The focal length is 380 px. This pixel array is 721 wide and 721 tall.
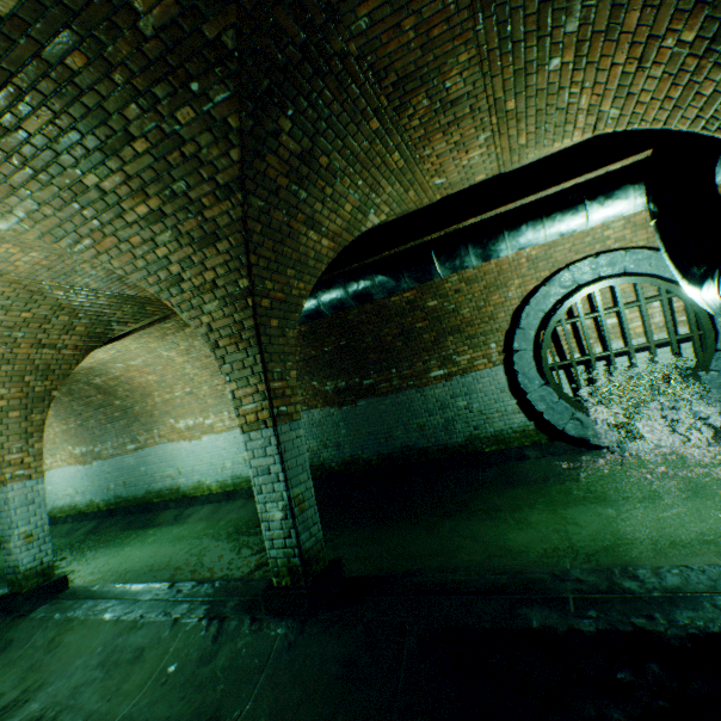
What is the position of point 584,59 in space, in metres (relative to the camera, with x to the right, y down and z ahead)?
(1.79, -2.41, 3.01)

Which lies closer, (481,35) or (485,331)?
(481,35)

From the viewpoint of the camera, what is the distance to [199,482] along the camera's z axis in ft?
36.2

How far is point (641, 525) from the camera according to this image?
4.75m

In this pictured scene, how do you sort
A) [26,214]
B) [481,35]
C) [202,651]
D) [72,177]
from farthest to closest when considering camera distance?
[202,651]
[26,214]
[72,177]
[481,35]

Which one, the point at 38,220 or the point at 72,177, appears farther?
the point at 38,220

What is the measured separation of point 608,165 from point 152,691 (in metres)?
8.05

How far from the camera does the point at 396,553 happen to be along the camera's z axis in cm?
569

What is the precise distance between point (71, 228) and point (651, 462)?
840 centimetres

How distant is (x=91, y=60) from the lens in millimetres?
2430

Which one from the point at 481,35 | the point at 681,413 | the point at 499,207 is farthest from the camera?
the point at 681,413

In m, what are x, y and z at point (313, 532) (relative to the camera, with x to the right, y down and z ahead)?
(-0.49, 1.80, 4.00)

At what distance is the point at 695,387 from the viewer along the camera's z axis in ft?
20.4

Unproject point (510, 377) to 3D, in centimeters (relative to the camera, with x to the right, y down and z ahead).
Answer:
(301, 35, 761)

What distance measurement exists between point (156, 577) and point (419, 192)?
755 cm

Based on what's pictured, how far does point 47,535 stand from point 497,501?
7.27 m

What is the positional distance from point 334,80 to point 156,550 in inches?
392

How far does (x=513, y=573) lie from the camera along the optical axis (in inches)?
137

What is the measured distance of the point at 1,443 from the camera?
585 centimetres

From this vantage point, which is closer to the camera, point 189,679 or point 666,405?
point 189,679

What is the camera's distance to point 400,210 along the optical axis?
5.17 m

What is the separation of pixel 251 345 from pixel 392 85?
265cm

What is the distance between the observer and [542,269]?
6.98 m
